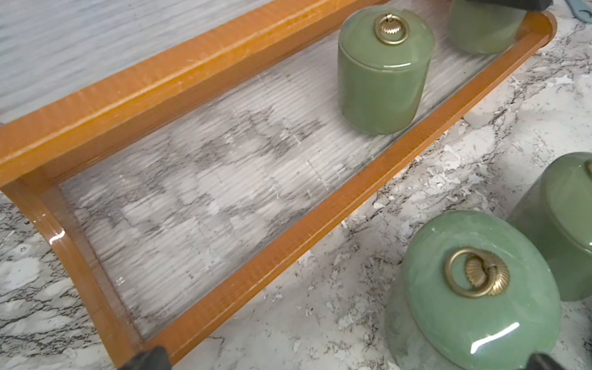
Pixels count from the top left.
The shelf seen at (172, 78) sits 6.3 in from the camera.
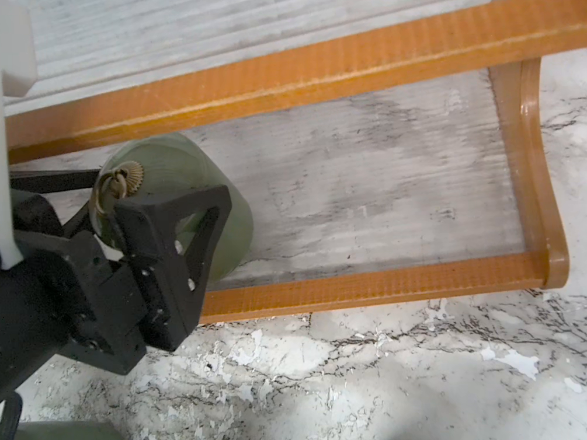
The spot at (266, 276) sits 11.6 in from the camera.
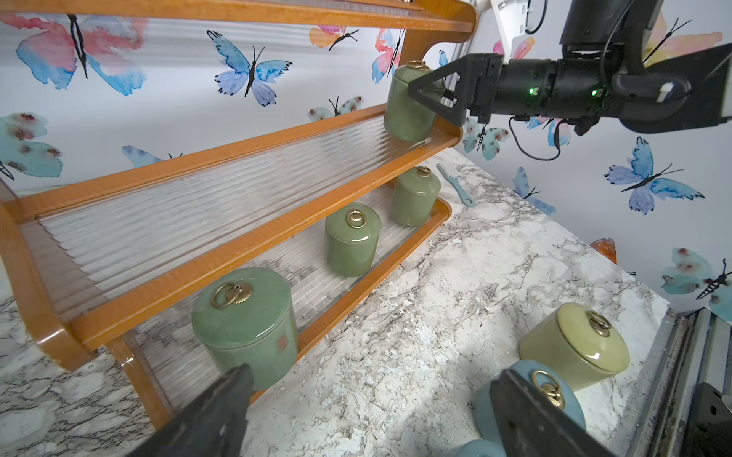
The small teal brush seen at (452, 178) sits 25.5 in from the camera.
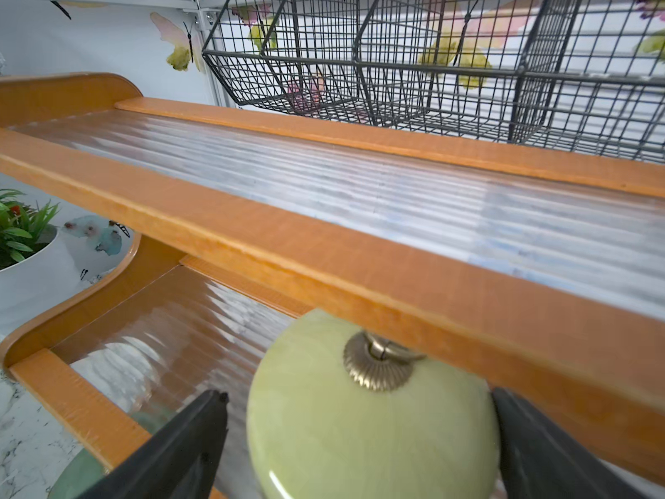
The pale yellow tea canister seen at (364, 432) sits 2.8 in from the camera.
